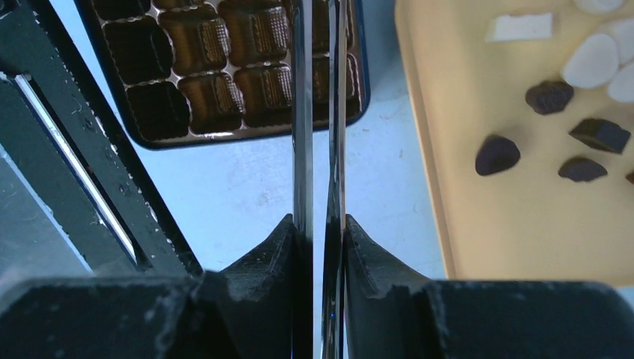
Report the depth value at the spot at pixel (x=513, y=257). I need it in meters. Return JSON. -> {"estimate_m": 0.304}
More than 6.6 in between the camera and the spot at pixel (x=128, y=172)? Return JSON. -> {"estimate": true}
